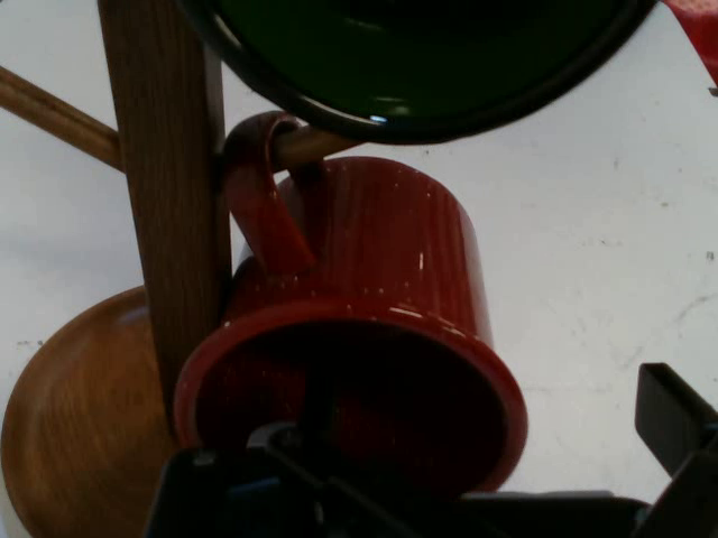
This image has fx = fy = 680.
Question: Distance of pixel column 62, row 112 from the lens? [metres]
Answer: Roughly 0.176 metres.

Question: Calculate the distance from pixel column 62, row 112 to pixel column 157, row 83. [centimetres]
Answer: Roughly 3.6 centimetres.

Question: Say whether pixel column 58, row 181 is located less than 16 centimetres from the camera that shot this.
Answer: No.

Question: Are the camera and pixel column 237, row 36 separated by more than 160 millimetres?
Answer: No.

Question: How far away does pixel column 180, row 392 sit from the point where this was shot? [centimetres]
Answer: Roughly 18.8 centimetres.

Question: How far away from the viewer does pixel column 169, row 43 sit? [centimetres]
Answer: Roughly 15.0 centimetres.

